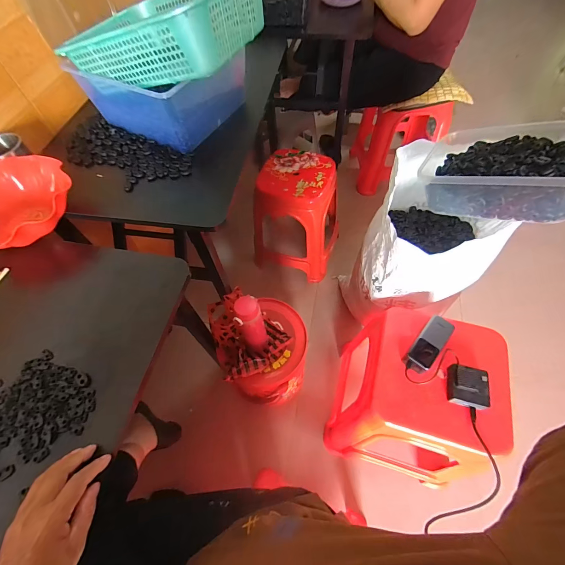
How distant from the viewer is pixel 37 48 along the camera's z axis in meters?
0.705

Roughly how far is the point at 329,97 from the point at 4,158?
104.5 centimetres

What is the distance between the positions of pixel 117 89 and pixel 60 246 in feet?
1.113

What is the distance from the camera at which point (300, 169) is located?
1.126m

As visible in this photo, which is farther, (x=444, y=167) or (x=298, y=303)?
(x=298, y=303)

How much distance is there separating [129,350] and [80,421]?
10.6 centimetres

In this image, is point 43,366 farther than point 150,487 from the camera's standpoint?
No

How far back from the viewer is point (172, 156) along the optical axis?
2.219 feet

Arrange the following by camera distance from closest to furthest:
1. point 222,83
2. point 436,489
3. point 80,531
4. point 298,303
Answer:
point 80,531
point 222,83
point 436,489
point 298,303

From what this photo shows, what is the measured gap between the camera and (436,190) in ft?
1.859

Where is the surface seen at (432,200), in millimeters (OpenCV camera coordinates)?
(287, -156, 575)

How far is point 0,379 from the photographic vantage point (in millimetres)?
444

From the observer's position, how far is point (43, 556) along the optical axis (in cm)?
29.0

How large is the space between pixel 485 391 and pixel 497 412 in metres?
0.044

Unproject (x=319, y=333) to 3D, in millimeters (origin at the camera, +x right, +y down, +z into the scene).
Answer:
(149, 207, 1226)

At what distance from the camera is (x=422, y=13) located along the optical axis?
0.943 m

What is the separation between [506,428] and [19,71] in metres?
1.291

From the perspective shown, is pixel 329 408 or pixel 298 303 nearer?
pixel 329 408

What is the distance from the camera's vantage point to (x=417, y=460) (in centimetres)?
95.9

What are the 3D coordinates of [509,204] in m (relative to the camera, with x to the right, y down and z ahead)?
(0.371, -0.127, 0.492)

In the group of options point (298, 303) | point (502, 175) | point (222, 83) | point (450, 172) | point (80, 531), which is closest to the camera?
point (80, 531)

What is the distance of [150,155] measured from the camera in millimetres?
682

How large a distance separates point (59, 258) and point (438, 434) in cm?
82.6
